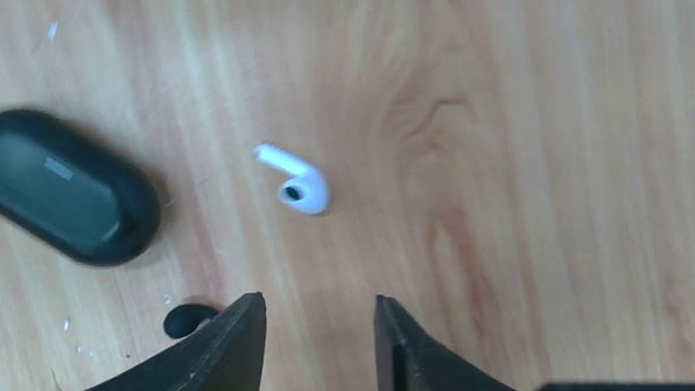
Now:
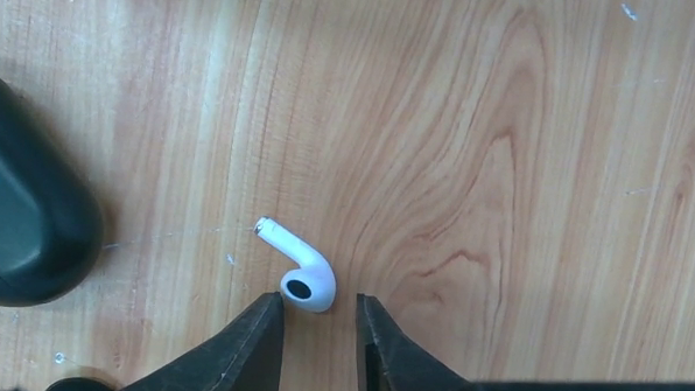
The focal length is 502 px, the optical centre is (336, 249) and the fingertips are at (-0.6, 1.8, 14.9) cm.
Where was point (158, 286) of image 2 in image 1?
[214, 221]
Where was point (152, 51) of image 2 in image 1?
[139, 49]
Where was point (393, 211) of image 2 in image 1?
[367, 91]
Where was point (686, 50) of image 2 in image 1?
out of view
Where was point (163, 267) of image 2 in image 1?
[212, 205]
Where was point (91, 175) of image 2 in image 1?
[135, 158]
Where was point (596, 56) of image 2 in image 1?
out of view
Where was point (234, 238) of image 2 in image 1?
[254, 163]
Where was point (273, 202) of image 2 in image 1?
[270, 125]
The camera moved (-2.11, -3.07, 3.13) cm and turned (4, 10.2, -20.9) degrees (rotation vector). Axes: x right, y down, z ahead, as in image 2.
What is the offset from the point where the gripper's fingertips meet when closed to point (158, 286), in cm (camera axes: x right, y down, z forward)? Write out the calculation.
Same point in image 1: (214, 221)
Lens distortion: small
Corrected for the turn = (214, 221) rotated by (-4, -10.2, 20.9) degrees = (130, 194)
Disparity in y = 194 - 286 = -92 px
Pixels from centre = 194 - 249 = -55 px
Depth = (focal length × move down - pixels from centre × move ahead) / disparity = (502 × (-3.07) - (-55) × 3.13) / (-92) = (-1541.14 - (-172.15)) / (-92) = -1368.99 / (-92) = 14.9 cm
Right of the camera = (x - centre x) × depth / focal length = (158 - 336) × 14.9 / 502 = -5.3 cm
Down from the camera = (y - centre y) × depth / focal length = (286 - 249) × 14.9 / 502 = 1.1 cm
Offset = (right, down, depth) - fingertips = (-5.3, 1.1, 14.9) - (-0.6, 1.8, 14.9) = (-4.7, -0.7, 0.0) cm
Would closing now pinch that exact spot? maybe
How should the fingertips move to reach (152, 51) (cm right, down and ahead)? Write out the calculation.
Same point in image 1: (139, 49)
Lens distortion: small
Corrected for the turn = (139, 49) rotated by (-4, -10.2, 20.9) degrees = (123, -1)
Disparity in y = -1 - 51 = -52 px
Pixels from centre = -1 - 249 = -250 px
Depth = (focal length × move down - pixels from centre × move ahead) / disparity = (502 × (-3.07) - (-250) × 3.13) / (-52) = (-1541.14 - (-782.5)) / (-52) = -758.64 / (-52) = 14.6 cm
Right of the camera = (x - centre x) × depth / focal length = (152 - 336) × 14.6 / 502 = -5.4 cm
Down from the camera = (y - centre y) × depth / focal length = (51 - 249) × 14.6 / 502 = -5.8 cm
Offset = (right, down, depth) - fingertips = (-5.4, -5.8, 14.6) - (-0.6, 1.8, 14.9) = (-4.8, -7.6, -0.3) cm
Would closing now pinch that exact spot? no
